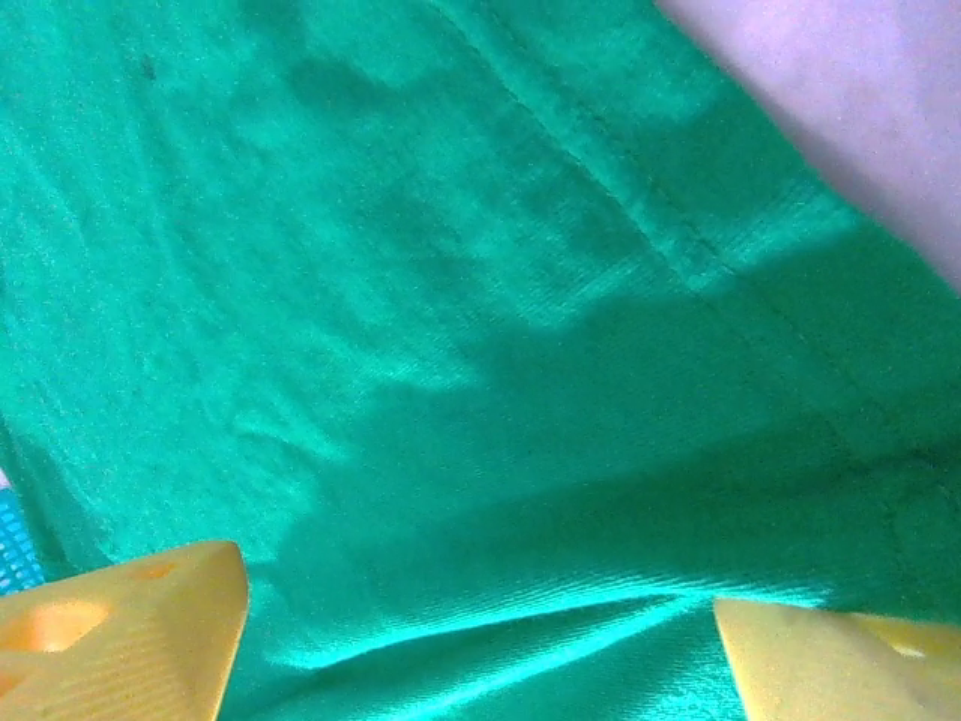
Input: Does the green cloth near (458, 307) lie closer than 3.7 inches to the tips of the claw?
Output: yes
